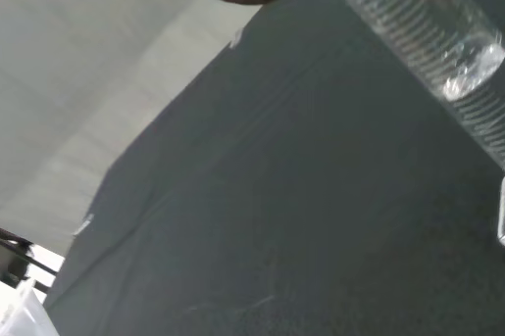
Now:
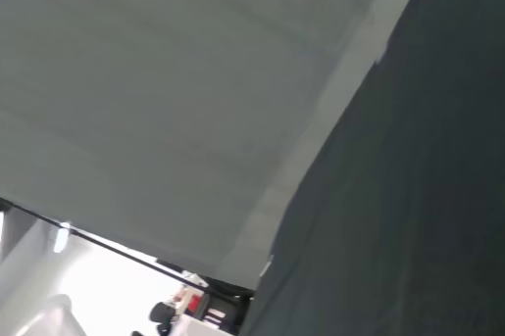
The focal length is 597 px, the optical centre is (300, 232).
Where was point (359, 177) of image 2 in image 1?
[214, 163]
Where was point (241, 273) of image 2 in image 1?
[29, 220]
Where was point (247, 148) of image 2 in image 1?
[60, 88]
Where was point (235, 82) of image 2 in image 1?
[58, 15]
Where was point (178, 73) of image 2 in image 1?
out of view
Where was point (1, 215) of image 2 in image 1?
out of view
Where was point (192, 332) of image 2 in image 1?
out of view
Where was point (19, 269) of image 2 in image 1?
out of view
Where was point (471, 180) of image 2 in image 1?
[343, 204]
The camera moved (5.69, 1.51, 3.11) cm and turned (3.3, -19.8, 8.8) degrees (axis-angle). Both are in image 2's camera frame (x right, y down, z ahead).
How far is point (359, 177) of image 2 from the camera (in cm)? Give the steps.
In image 1: (214, 163)
Lens distortion: small
Corrected for the turn = (214, 163) rotated by (-3.3, 19.8, -8.8) degrees = (415, 195)
Parallax in x = 415 - 359 = 56 px
Pixels from centre = 415 - 300 = 115 px
Depth = (focal length * move right - pixels from centre * move ahead) / parallax = (597 * 5.69 - 115 * 3.11) / 56 = (3396.93 - 357.65) / 56 = 3039.28 / 56 = 54.3 cm
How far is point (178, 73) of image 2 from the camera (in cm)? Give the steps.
In image 1: out of view, so can't triangulate
Depth ~ 170.6 cm
